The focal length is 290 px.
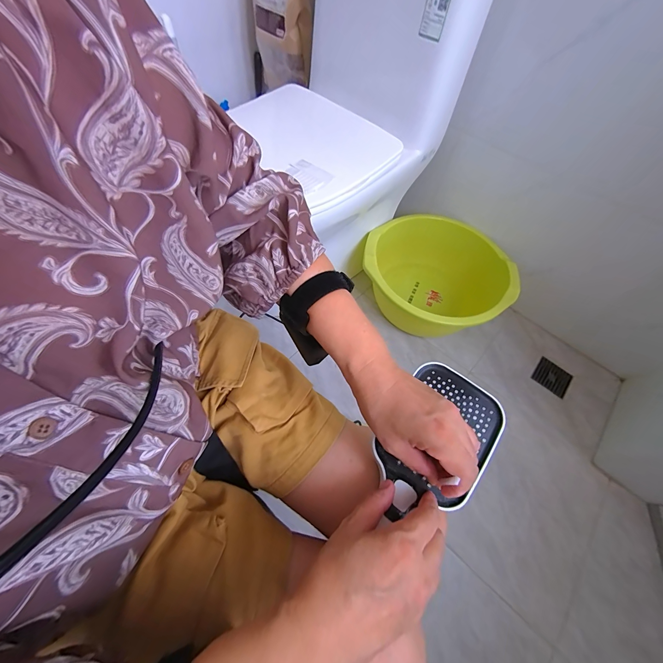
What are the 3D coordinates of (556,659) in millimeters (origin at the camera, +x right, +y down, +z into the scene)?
(428, 624, 559)

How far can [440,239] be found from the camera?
938 mm

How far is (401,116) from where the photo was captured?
733 mm

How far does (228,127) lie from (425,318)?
0.595m

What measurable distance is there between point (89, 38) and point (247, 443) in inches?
11.74

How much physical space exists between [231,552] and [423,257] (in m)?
0.930

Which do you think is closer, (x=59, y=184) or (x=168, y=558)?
(x=59, y=184)

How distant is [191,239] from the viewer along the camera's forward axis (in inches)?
8.81

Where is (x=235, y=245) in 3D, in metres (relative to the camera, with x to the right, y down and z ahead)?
(-0.090, -0.081, 0.277)

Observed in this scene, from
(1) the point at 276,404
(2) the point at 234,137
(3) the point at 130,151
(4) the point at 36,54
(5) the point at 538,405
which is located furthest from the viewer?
(5) the point at 538,405

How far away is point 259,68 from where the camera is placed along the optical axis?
38.95 inches

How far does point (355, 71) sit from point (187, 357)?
0.854m

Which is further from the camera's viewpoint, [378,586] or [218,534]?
[218,534]

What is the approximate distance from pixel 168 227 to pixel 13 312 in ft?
0.335

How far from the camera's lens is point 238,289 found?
274 millimetres

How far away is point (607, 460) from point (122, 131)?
43.85 inches

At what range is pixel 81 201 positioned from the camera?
15.7 cm

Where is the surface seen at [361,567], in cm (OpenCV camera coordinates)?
(1.9, 15.0, 18.6)

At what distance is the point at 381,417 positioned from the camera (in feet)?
0.769

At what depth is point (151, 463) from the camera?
7.91 inches

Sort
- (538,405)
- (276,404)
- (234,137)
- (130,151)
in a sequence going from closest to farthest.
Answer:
(130,151) → (234,137) → (276,404) → (538,405)

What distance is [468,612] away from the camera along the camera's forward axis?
59.4 centimetres

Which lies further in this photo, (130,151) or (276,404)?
(276,404)
